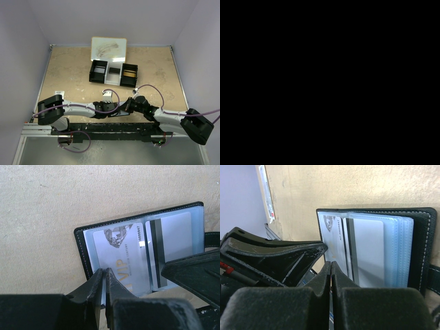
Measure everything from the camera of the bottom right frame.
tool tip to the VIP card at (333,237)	4.3 cm
